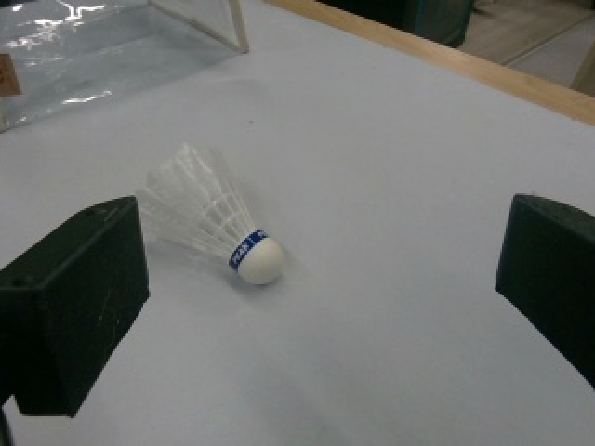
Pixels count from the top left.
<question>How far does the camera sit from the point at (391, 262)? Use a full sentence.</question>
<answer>The range from the camera to the point at (391, 262) is 23.3 centimeters.</answer>
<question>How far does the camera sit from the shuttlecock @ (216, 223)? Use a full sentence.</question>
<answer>The range from the camera to the shuttlecock @ (216, 223) is 21.2 centimeters.</answer>
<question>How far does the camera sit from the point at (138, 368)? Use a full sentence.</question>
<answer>The range from the camera to the point at (138, 368) is 18.8 centimeters.</answer>
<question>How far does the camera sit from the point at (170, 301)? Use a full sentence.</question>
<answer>The range from the camera to the point at (170, 301) is 21.3 centimeters.</answer>
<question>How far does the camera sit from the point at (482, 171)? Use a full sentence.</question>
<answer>The range from the camera to the point at (482, 171) is 29.1 centimeters.</answer>
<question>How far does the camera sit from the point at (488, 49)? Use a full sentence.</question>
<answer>The range from the camera to the point at (488, 49) is 206.6 centimeters.</answer>
